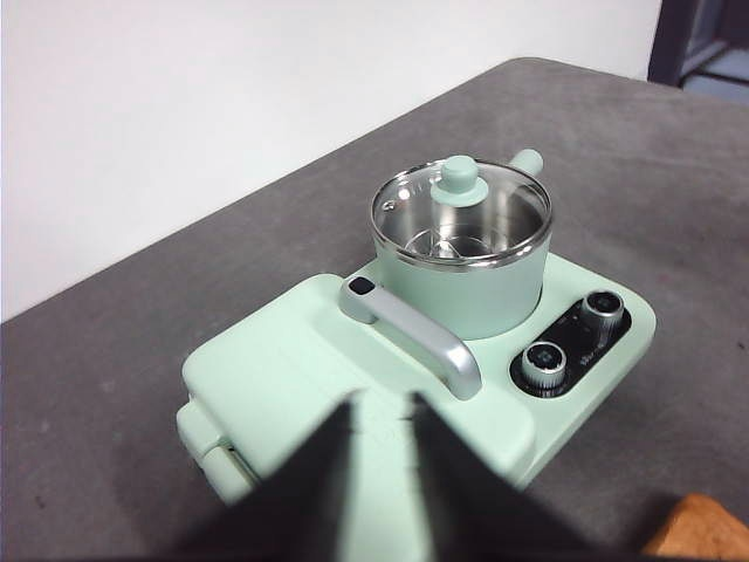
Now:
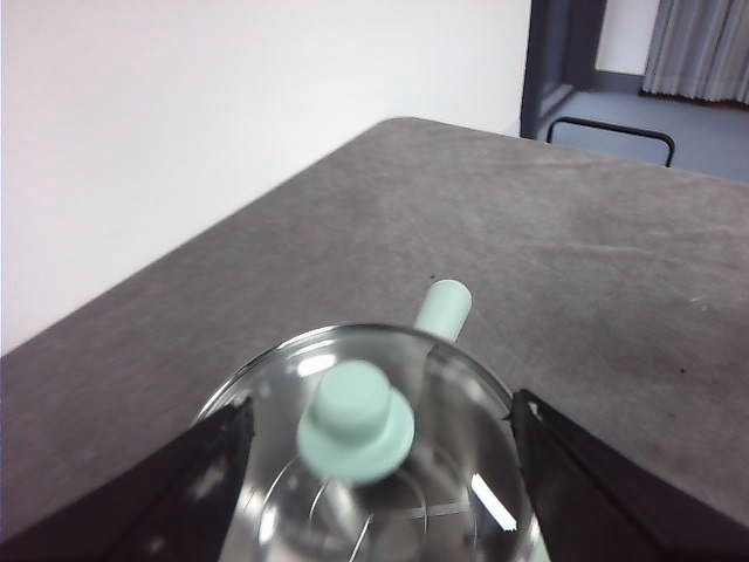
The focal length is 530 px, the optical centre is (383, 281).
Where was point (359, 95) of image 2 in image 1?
[492, 37]
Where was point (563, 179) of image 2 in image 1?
[655, 110]
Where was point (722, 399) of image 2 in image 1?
[725, 257]
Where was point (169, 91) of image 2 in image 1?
[355, 28]
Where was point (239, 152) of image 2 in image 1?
[395, 77]
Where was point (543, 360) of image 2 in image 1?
[598, 225]
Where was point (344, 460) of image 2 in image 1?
[452, 197]
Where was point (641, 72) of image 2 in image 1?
out of view
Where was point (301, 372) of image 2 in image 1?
[433, 183]
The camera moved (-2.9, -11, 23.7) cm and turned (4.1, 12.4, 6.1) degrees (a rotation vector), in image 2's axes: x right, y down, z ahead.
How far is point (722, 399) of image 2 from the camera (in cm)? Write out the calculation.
In image 1: (725, 257)
Lens distortion: small
Without the rotation = (725, 257) rotated by (-4.1, -12.4, -6.1) degrees = (578, 269)
Disparity in x = 578 - 722 = -144 px
Pixels from centre = 578 - 383 = 195 px
Depth = (focal length × move right - pixels from centre × move ahead) / disparity = (530 × (-2.9) - 195 × 23.7) / (-144) = (-1537 - 4621.5) / (-144) = -6158.5 / (-144) = 42.8 cm
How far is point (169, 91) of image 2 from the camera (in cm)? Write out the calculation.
In image 1: (355, 28)
Lens distortion: small
Without the rotation = (355, 28) rotated by (-4.1, -12.4, -6.1) degrees = (214, 75)
Disparity in x = 214 - 169 = 45 px
Pixels from centre = 214 - 383 = -169 px
Depth = (focal length × move right - pixels from centre × move ahead) / disparity = (530 × (-2.9) - (-169) × 23.7) / 45 = (-1537 - (-4005.3)) / 45 = 2468.3 / 45 = 54.9 cm
